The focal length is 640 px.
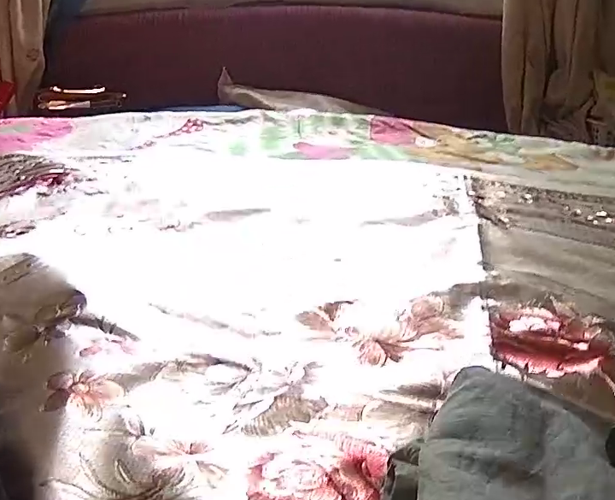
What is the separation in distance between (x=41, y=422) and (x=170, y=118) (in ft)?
3.173

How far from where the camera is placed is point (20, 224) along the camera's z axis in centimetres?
52.3

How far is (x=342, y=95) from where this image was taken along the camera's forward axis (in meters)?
2.102

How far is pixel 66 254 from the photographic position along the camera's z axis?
467mm

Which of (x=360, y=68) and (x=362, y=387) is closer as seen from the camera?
(x=362, y=387)

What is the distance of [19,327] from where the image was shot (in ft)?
1.146

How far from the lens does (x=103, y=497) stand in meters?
0.225

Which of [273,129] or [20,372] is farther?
[273,129]

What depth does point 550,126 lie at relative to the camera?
205.1 cm

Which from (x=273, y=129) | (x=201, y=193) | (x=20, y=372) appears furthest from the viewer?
(x=273, y=129)

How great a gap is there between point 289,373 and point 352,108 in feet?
5.733

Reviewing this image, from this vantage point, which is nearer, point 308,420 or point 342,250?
point 308,420

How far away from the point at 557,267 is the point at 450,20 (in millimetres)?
1744

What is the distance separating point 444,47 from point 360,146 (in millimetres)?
1232

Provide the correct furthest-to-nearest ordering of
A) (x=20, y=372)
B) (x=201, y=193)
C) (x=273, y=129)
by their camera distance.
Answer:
(x=273, y=129) → (x=201, y=193) → (x=20, y=372)

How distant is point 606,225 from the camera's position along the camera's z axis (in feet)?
2.161

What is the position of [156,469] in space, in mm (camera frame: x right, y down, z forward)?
(-64, 85, 244)

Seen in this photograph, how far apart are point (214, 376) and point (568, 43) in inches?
81.41

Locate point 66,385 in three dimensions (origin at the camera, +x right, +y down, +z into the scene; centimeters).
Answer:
(-12.0, 6.0, 29.2)

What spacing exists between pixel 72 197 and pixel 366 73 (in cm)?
162.7

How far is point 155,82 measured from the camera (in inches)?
83.10

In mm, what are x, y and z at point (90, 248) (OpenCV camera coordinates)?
(-174, -7, 493)

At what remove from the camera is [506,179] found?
0.801 metres
